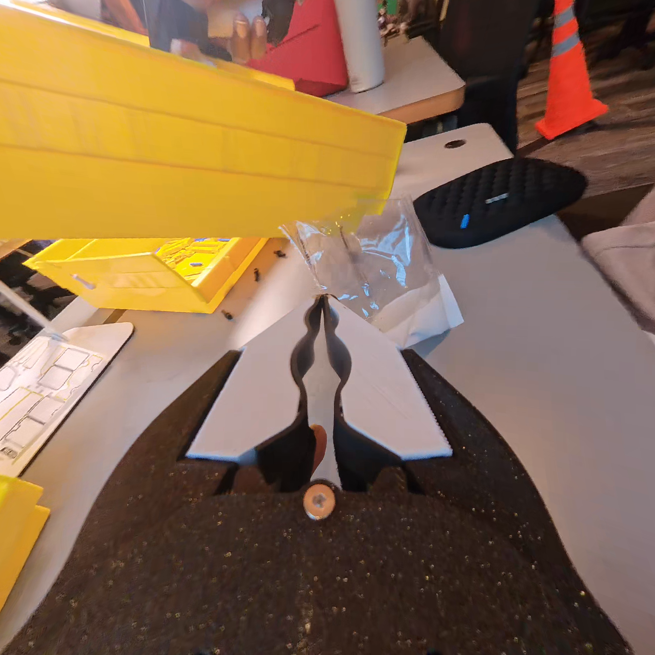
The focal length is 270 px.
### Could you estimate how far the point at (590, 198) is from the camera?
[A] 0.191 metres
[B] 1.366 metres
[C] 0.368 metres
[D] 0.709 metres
[C]

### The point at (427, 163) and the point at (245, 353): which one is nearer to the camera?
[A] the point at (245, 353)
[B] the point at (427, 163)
[A]

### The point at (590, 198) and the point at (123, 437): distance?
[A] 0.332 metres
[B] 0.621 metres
[B]

